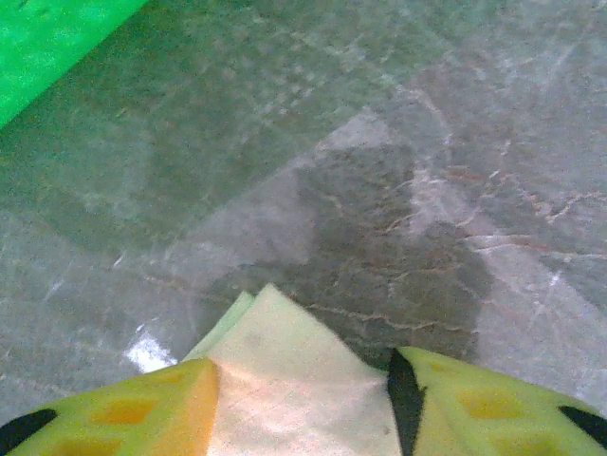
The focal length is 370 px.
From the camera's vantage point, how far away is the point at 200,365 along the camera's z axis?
81mm

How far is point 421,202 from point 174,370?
6.7 cm

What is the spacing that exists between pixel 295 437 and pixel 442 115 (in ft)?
0.289

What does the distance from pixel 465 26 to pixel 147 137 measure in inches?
3.20

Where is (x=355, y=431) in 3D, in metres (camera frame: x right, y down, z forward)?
(0.014, 0.052, 0.094)

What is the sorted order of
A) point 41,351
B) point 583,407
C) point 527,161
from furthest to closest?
1. point 41,351
2. point 527,161
3. point 583,407

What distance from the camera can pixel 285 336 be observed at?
92mm

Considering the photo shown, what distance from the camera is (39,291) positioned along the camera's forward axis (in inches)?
4.15

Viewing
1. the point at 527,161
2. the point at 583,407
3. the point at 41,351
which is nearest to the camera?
the point at 583,407

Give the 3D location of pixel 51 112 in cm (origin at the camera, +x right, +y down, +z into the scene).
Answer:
(-6.7, -3.1, 10.0)

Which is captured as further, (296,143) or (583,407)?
(296,143)

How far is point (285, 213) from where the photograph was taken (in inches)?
3.69

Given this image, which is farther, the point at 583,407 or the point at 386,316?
the point at 386,316

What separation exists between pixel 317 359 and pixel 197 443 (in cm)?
3.2

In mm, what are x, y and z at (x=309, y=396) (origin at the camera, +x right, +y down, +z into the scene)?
(3, 42, 93)

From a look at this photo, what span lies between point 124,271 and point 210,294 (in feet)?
0.082

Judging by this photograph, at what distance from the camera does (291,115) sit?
91 millimetres

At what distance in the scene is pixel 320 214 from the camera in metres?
0.092

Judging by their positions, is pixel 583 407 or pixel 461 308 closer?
pixel 583 407

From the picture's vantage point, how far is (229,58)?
9.2 centimetres

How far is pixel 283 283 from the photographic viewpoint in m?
0.096

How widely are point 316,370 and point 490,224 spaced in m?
0.054

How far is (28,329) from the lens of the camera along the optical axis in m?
0.107
